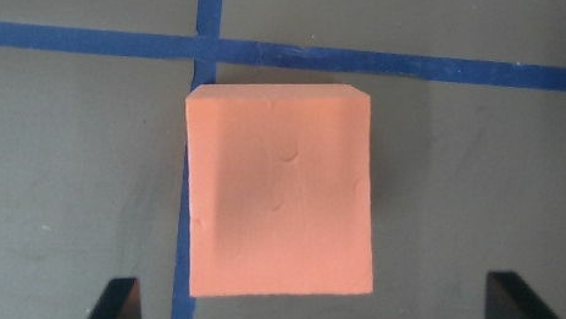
Measure how far the block at pixel column 279, row 152 is from the gripper's fingertips. I need it in centimetres. Roughly is fine. Answer in JSON. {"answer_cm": 4}
